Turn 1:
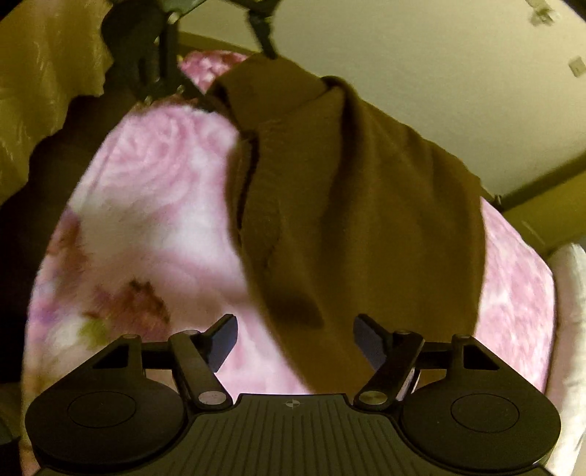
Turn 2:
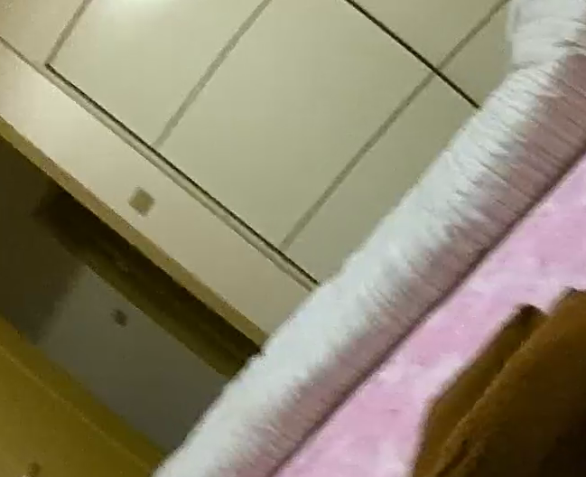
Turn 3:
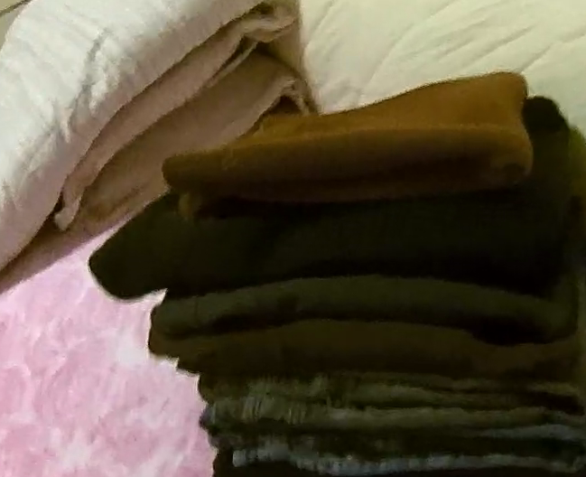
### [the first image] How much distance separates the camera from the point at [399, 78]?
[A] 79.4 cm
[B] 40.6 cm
A

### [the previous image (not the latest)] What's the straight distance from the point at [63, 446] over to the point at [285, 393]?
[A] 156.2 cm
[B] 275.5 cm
A

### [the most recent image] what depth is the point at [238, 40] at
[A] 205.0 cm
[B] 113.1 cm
B

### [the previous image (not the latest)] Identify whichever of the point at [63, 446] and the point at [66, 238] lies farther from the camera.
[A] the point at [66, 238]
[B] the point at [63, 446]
A

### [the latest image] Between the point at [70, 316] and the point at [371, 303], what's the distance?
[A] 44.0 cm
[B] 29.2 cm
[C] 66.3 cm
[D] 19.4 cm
C

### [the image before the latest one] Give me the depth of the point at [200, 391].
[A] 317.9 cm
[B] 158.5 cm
A

